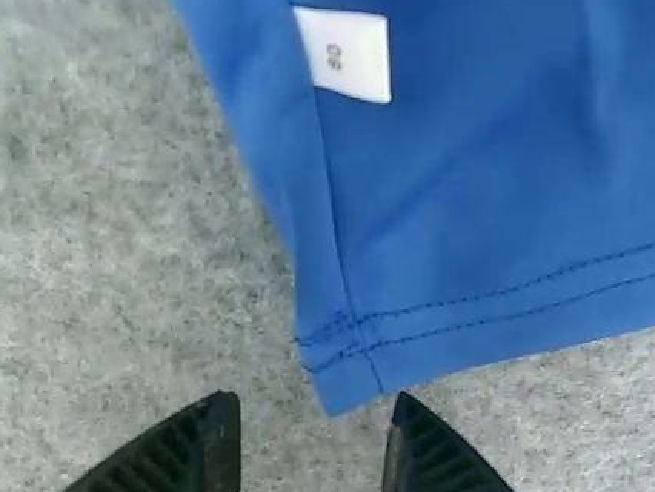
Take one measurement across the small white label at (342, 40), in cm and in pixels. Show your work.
Real size: about 1.3 cm
Opposite edges: (342, 11), (342, 93)
Size in pixels = 93 - 11 = 82 px
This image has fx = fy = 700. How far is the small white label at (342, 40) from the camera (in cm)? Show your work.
Depth = focal length * real size / size in pixels = 700 * 1.3 / 82 = 11.1 cm
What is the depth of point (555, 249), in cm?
13.8
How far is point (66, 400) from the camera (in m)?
0.193
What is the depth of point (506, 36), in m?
0.118
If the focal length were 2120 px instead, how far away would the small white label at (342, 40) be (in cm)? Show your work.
Depth = focal length * real size / size in pixels = 2120 * 1.3 / 82 = 33.6 cm
